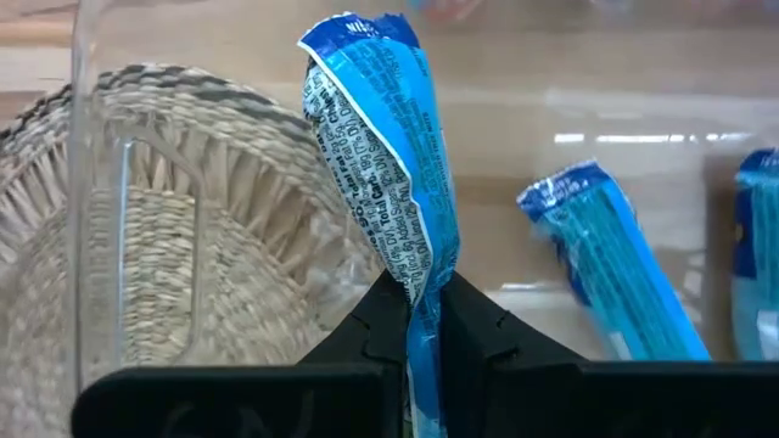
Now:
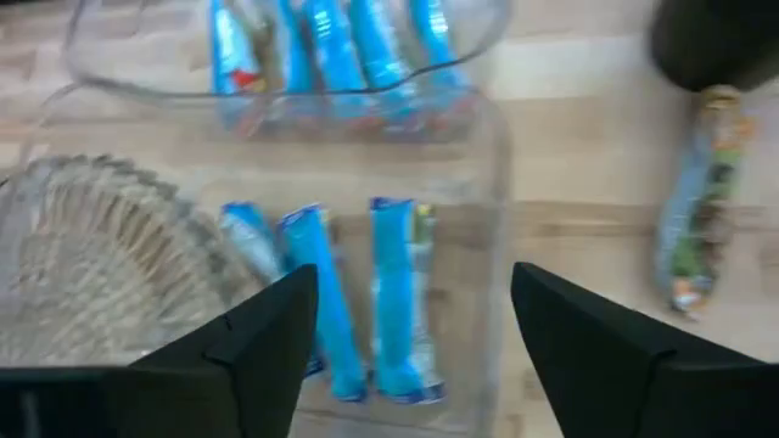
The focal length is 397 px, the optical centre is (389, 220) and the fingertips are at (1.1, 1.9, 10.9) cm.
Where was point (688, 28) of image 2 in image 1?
out of view
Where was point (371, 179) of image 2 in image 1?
[716, 105]
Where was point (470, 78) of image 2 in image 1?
out of view
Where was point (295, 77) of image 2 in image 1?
out of view
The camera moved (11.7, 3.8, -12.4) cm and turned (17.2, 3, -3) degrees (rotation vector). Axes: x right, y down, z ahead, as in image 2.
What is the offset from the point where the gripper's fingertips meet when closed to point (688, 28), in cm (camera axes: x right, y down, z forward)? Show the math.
In image 1: out of view, so can't triangulate
Depth ≈ 21.4 cm
Right of the camera ≈ 16.4 cm
Down from the camera ≈ -10.5 cm
Offset = (right, down, depth) - fingertips = (16.4, -10.5, 21.4) - (1.1, 1.9, 10.9) = (15.3, -12.4, 10.5) cm
Would the fingertips close on that exact spot? no
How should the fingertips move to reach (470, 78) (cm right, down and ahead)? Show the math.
In image 1: out of view, so can't triangulate
Depth ≈ 28.7 cm
Right of the camera = (x - centre x) * depth / focal length = (470 - 389) * 28.7 / 397 = 5.9 cm
Down from the camera = (y - centre y) * depth / focal length = (78 - 220) * 28.7 / 397 = -10.3 cm
Offset = (right, down, depth) - fingertips = (5.9, -10.3, 28.7) - (1.1, 1.9, 10.9) = (4.8, -12.2, 17.8) cm
Would the fingertips close on that exact spot? no
